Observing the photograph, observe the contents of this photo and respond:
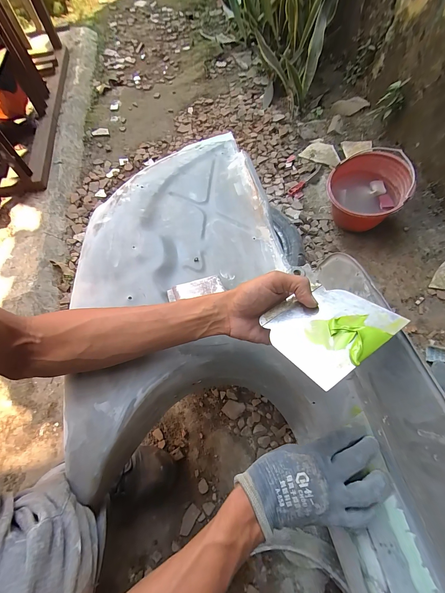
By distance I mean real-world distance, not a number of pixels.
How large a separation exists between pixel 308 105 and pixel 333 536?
5.108 ft

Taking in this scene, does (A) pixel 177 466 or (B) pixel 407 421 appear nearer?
(B) pixel 407 421

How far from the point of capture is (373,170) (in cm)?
87.4

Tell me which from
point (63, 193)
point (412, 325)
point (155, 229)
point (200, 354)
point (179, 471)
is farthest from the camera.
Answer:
point (63, 193)

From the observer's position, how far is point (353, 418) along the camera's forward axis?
1.183ft

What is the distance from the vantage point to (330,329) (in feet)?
0.915

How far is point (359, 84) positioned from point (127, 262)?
1.321m

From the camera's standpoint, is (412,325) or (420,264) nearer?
(412,325)

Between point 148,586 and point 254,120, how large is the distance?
1515 mm

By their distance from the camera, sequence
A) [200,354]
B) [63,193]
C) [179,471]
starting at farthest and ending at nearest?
[63,193] > [179,471] > [200,354]

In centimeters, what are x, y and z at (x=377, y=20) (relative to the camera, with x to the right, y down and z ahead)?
(59.9, -106.9, 102.1)

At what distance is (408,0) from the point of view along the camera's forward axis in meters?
0.856

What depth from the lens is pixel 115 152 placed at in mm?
1194

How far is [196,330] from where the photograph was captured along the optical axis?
341mm

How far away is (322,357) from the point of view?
0.260m

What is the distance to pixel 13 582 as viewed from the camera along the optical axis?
0.617 feet

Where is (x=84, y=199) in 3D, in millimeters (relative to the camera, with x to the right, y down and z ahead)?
(-563, -391, 1032)

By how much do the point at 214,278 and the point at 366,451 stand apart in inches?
12.39

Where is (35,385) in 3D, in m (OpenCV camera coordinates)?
(-0.534, 0.256, 0.712)

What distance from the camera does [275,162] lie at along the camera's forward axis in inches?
43.80

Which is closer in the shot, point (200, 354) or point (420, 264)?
point (200, 354)

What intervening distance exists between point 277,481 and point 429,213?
0.994 metres

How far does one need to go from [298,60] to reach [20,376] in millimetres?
1619
